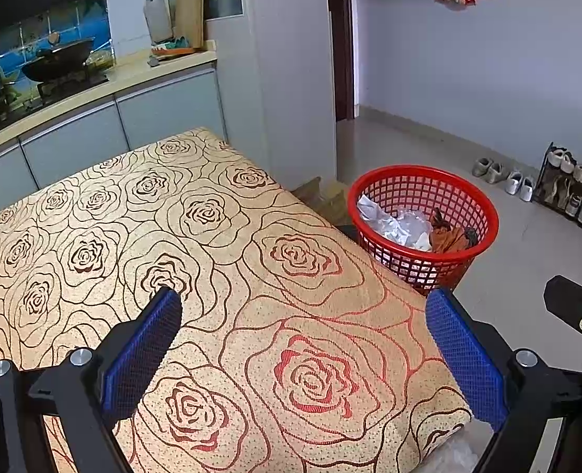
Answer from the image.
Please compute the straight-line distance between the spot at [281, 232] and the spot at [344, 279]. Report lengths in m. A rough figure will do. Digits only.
0.1
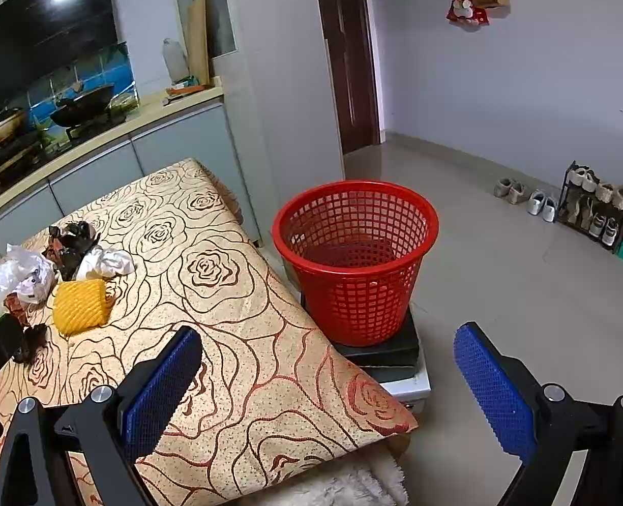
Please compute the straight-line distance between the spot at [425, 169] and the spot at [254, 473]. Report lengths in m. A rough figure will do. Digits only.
2.0
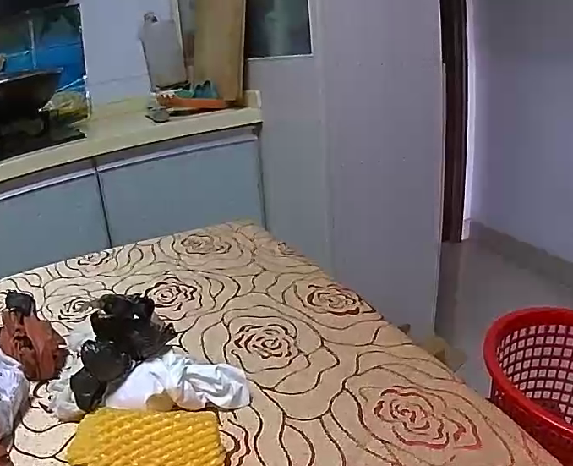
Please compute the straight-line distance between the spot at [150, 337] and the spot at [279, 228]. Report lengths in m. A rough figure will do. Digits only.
0.9
